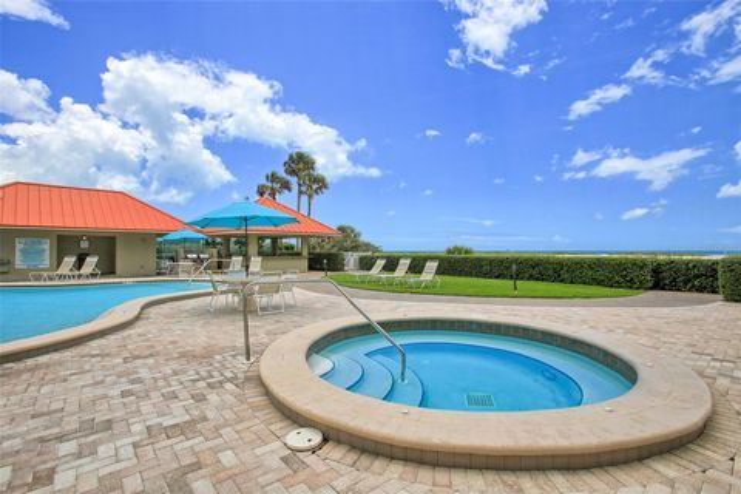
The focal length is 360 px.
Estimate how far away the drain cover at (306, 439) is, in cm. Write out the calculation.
Edges: (283, 439), (324, 439)
True span ≈ 32.4 cm
Apparent span = 324 − 283 = 41 px
Depth = focal length × true span ÷ apparent span = 360 × 32.4 ÷ 41 = 284.5 cm
